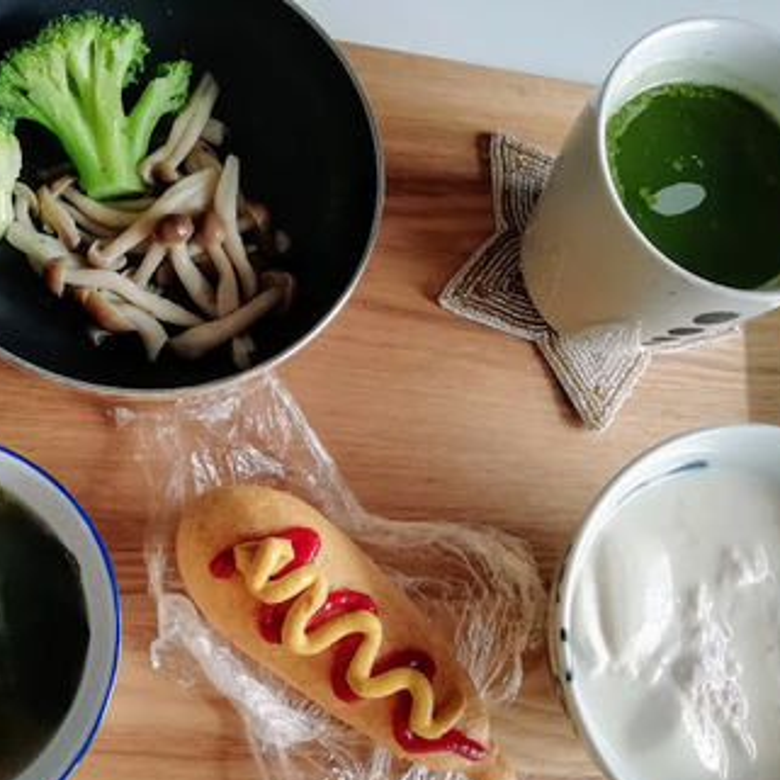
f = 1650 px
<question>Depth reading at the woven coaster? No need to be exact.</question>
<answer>roughly 526 mm</answer>
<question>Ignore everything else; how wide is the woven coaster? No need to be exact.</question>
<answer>roughly 98 mm</answer>
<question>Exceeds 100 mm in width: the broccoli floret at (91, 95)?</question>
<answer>no</answer>
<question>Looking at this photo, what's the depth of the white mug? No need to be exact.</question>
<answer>roughly 468 mm</answer>
